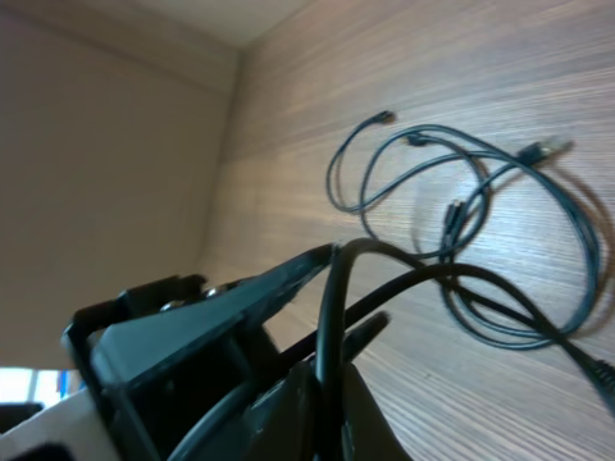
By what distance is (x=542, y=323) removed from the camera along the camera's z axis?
31.4 cm

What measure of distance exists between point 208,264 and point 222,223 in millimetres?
107

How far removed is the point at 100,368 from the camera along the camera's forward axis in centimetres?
13.7

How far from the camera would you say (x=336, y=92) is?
0.62 meters

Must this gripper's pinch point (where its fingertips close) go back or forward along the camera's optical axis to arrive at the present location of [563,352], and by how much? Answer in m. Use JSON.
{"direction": "forward", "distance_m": 0.205}

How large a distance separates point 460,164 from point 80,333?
36.0cm

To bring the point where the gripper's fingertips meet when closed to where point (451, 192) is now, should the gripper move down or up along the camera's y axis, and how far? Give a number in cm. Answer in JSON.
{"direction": "up", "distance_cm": 7.3}

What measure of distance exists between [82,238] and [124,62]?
1.252 ft

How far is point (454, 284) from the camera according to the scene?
0.39 m

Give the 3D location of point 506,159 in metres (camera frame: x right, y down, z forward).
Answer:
(0.177, -0.063, 0.359)

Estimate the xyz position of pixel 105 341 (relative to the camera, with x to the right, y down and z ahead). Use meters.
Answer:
(-0.063, 0.035, 0.133)

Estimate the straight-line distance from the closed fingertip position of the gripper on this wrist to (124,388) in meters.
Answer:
0.07

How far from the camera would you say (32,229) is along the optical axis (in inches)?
33.15

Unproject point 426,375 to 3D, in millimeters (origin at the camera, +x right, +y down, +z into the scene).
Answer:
(117, 143, 401)

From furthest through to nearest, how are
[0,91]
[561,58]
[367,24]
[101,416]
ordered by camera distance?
1. [0,91]
2. [367,24]
3. [561,58]
4. [101,416]

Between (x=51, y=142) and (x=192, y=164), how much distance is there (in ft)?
0.91

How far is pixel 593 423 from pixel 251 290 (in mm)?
288

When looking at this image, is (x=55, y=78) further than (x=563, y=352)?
Yes

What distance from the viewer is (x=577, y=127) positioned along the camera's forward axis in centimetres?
31.6

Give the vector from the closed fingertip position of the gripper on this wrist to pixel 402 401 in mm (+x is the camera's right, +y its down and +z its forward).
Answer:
(94, 141, 326)

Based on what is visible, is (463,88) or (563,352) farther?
(463,88)

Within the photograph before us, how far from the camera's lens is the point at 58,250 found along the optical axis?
0.86 metres

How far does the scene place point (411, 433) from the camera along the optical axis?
40.4 cm

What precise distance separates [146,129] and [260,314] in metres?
0.88

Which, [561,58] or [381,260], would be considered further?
[381,260]

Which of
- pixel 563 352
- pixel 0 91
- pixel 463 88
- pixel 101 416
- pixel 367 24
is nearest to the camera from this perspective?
pixel 101 416

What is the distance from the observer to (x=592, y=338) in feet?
0.93
